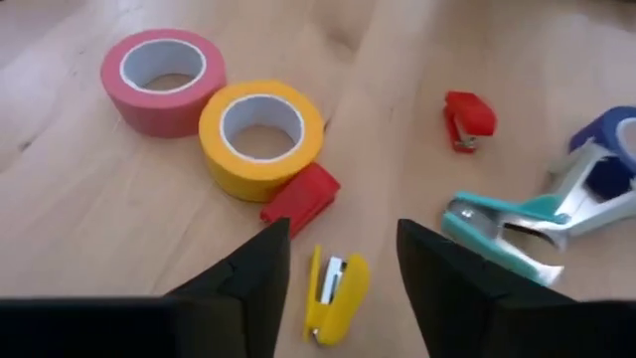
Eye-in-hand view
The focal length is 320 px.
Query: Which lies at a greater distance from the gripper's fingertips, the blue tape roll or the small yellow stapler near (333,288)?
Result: the blue tape roll
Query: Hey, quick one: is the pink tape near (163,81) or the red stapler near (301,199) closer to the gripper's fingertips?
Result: the red stapler
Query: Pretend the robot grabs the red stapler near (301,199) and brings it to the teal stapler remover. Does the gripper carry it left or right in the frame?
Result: right
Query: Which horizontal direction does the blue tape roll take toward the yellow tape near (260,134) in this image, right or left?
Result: left
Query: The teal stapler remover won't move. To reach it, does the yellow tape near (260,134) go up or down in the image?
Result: down
